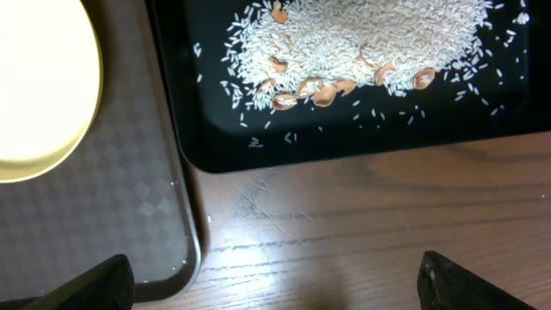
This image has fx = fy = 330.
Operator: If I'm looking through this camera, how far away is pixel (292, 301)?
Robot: 29.2 cm
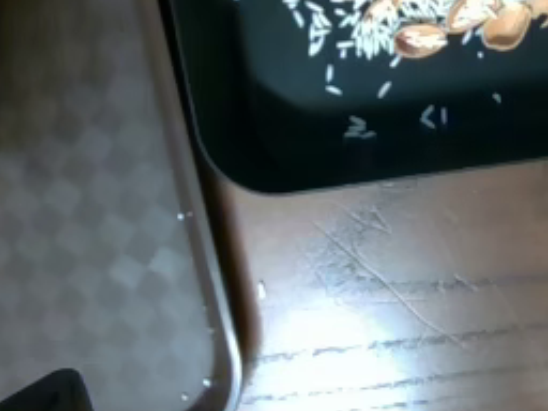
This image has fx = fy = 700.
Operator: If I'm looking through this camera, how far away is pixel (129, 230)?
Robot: 29.2 cm
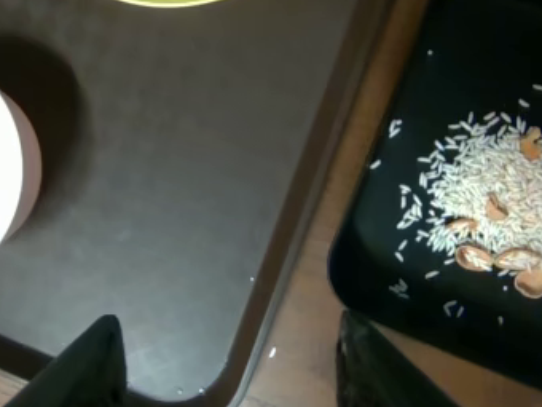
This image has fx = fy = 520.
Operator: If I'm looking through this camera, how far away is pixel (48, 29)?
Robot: 28.2 cm
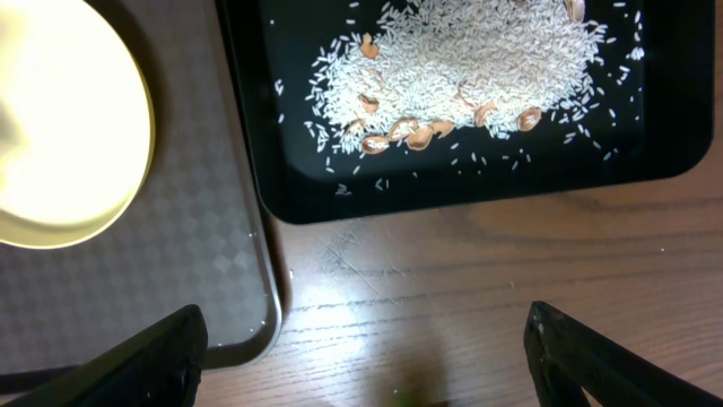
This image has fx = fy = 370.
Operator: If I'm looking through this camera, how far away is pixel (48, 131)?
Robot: 27.3 cm
